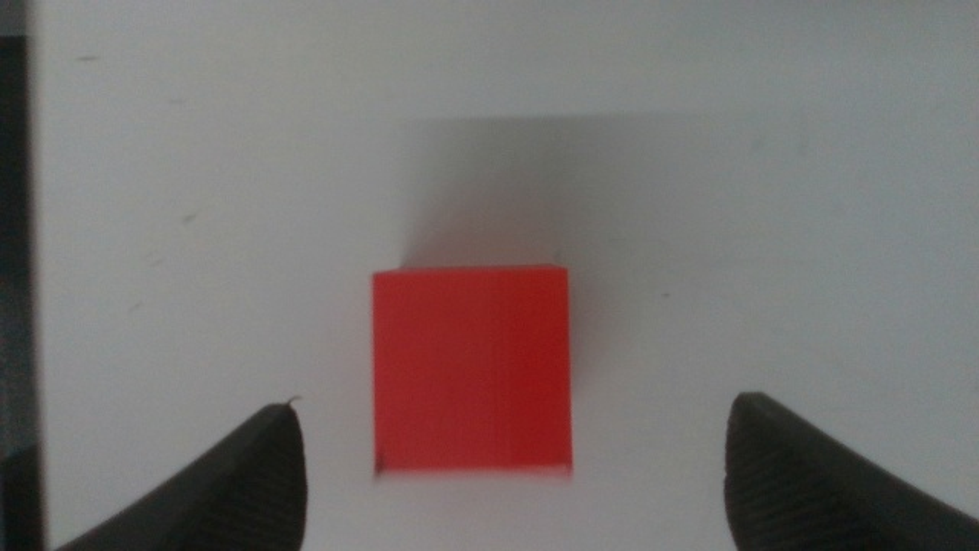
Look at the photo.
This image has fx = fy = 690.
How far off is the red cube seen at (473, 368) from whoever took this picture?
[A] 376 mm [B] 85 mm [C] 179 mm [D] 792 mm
[C]
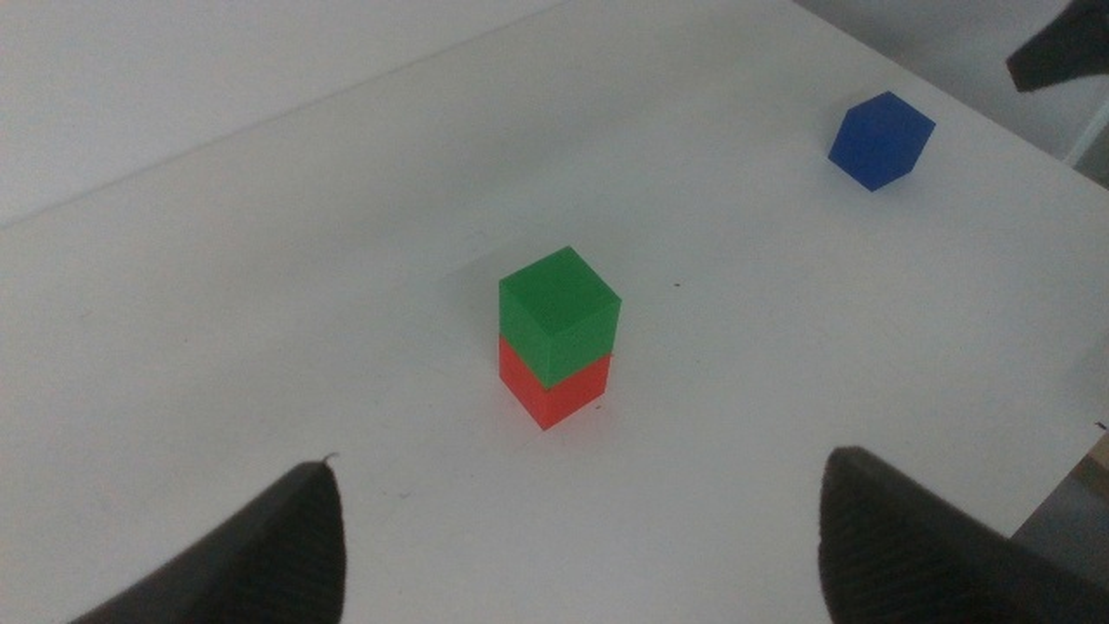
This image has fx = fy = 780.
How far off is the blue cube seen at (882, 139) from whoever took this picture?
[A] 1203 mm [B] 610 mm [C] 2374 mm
[B]
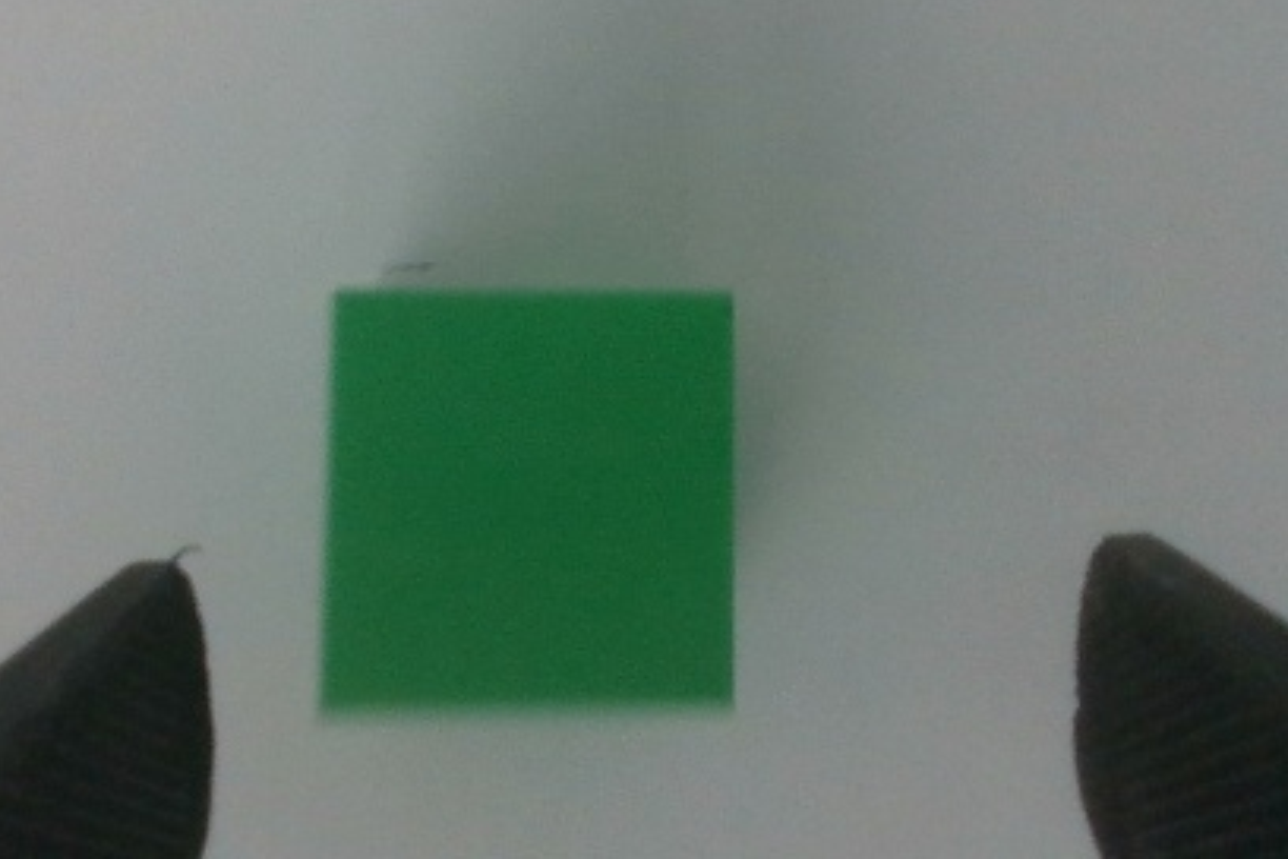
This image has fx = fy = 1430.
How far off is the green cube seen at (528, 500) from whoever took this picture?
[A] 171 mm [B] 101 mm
[A]
